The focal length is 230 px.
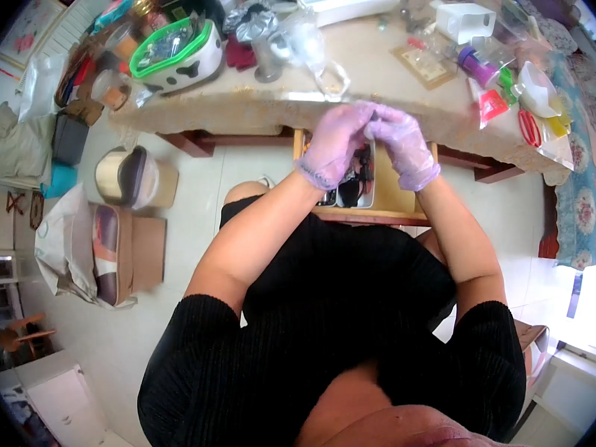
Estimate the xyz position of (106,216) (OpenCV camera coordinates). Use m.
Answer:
(-0.624, -0.019, 0.553)

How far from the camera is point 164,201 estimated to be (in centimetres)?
88.3

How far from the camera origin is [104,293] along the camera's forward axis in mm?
551

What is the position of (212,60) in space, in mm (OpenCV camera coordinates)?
(-160, -296, 321)

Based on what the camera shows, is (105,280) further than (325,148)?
Yes

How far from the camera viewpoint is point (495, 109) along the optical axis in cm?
31.1

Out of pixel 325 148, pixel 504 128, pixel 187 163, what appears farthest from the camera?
pixel 187 163

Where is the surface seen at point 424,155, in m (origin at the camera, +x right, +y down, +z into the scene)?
(0.180, -0.096, 0.281)

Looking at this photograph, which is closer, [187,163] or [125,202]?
[125,202]

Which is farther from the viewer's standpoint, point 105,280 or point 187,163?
point 187,163

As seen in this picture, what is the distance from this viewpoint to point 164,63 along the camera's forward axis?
0.879 ft

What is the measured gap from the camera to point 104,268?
548mm

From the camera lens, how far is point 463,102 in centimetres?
32.0

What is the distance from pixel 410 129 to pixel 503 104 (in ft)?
1.133

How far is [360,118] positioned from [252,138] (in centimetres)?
72.0

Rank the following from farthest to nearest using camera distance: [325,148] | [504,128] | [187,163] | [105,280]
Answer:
1. [187,163]
2. [105,280]
3. [504,128]
4. [325,148]

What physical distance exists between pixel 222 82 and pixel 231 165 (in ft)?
1.766

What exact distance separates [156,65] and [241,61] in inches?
6.34

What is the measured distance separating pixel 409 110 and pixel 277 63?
0.857 ft

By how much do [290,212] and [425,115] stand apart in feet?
1.096

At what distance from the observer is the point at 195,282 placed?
29.7cm

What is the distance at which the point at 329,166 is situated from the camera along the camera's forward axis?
0.288 metres

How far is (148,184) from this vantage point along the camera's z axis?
0.678 meters
